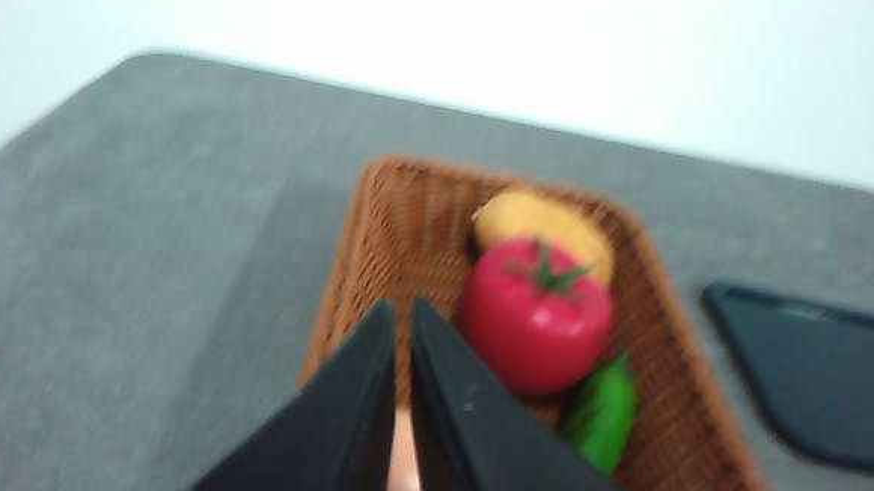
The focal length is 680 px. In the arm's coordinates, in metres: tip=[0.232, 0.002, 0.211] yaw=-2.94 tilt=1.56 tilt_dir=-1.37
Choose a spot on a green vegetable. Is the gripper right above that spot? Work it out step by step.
Green vegetable: pixel (602, 413)
Going straight down, the gripper lands: below the image
Offset right in the image ~ 0.124 m
Offset up in the image ~ 0.164 m
Image right, in the arm's axes = (cos(yaw), sin(yaw)) = (cos(-2.94), sin(-2.94)) = (-0.980, -0.200)
Image up, in the arm's axes = (-sin(yaw), cos(yaw)) = (0.200, -0.980)
Move = offset right * image right + offset up * image up = 0.124 * (-0.980, -0.200) + 0.164 * (0.200, -0.980) = (-0.089, -0.186) m
Target = tip + move = (0.232, 0.002) + (-0.089, -0.186) = (0.143, -0.184) m
Length of the move = sqrt((-0.089)**2 + (-0.186)**2) = 0.206 m
Lined up (within 0.02 m)? 0.206 >= 0.02, so no
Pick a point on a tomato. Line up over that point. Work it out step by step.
Tomato: pixel (535, 314)
Going straight down, the gripper lands: below the image
Offset right in the image ~ 0.090 m
Offset up in the image ~ 0.195 m
Image right, in the arm's axes = (cos(yaw), sin(yaw)) = (cos(-2.94), sin(-2.94)) = (-0.980, -0.200)
Image up, in the arm's axes = (-sin(yaw), cos(yaw)) = (0.200, -0.980)
Move = offset right * image right + offset up * image up = 0.090 * (-0.980, -0.200) + 0.195 * (0.200, -0.980) = (-0.049, -0.209) m
Target = tip + move = (0.232, 0.002) + (-0.049, -0.209) = (0.183, -0.207) m
Length of the move = sqrt((-0.049)**2 + (-0.209)**2) = 0.215 m
Lined up before the move (within 0.02 m)? 0.215 >= 0.02, so no
